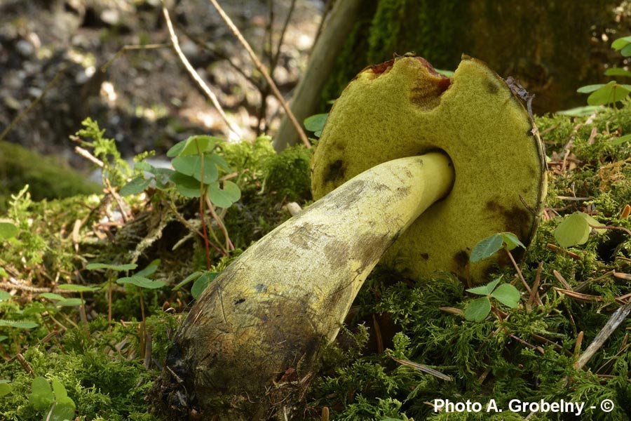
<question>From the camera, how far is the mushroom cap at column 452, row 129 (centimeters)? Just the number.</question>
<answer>36.2</answer>
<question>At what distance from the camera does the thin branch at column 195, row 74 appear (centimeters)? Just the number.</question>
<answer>54.4</answer>
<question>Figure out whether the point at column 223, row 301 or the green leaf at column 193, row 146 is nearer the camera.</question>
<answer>point at column 223, row 301</answer>
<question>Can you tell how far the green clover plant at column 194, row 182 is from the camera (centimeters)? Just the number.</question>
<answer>41.5</answer>
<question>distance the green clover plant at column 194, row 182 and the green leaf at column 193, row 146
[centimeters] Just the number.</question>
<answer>1.7</answer>
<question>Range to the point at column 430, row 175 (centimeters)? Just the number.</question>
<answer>36.7</answer>
